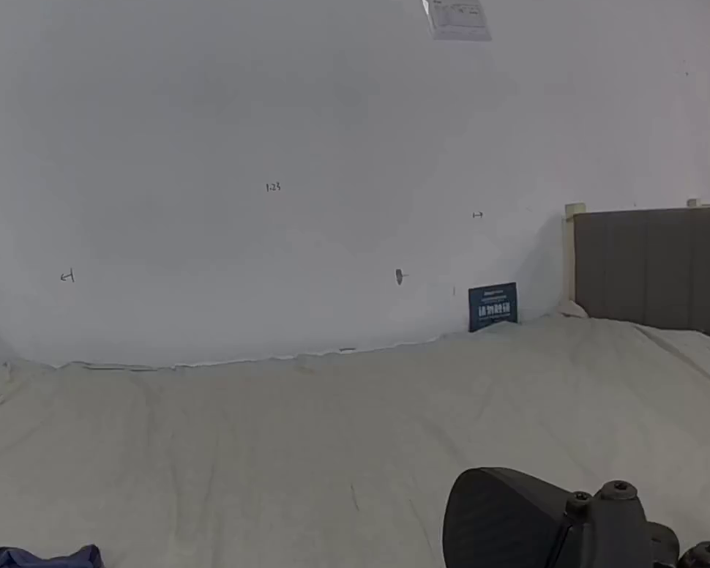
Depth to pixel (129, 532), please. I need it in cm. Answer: Depth: 38.0 cm.
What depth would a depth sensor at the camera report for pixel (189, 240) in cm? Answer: Roughly 95.7 cm.
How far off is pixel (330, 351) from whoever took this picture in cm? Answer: Roughly 106.6 cm.
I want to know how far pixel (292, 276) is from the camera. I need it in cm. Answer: The camera is 101.7 cm from pixel (292, 276).
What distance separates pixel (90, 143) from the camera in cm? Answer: Approximately 85.7 cm.
